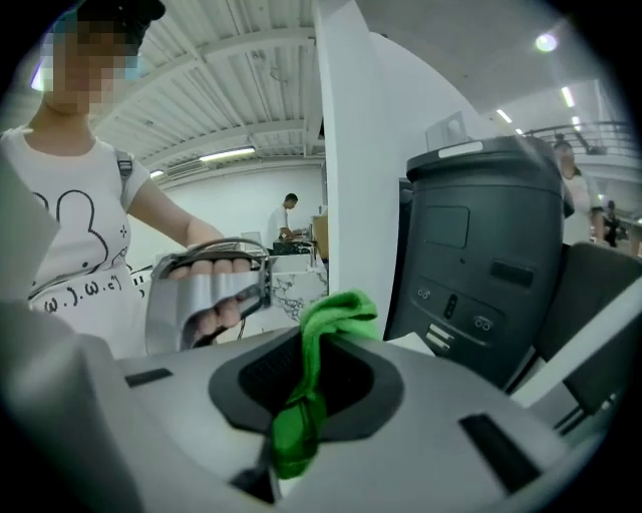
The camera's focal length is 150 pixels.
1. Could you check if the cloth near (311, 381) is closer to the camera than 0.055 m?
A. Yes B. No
B. No
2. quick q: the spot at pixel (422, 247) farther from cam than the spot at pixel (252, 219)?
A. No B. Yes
A. No
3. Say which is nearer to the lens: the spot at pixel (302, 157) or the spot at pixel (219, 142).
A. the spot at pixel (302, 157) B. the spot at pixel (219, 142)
B. the spot at pixel (219, 142)
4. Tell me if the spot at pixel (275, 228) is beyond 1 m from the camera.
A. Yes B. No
A. Yes
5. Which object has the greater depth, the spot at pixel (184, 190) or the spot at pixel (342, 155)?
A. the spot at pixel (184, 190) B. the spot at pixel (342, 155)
A. the spot at pixel (184, 190)
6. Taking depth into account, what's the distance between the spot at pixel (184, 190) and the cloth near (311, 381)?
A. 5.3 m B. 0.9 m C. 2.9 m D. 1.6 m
A. 5.3 m
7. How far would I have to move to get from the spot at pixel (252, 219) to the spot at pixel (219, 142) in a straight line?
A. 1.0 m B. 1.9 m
B. 1.9 m
